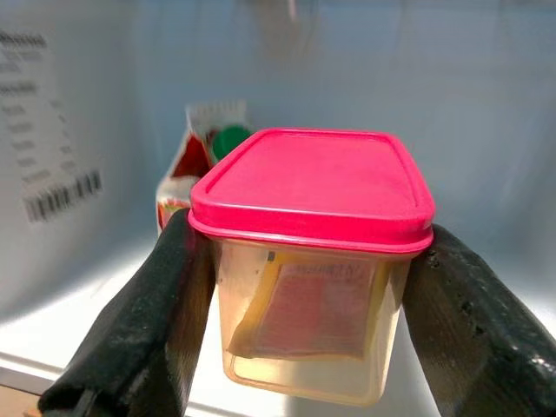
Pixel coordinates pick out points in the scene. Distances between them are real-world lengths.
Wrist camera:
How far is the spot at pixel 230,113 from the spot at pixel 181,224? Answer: 19.7 centimeters
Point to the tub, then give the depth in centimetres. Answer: 311,252, 8.0 centimeters
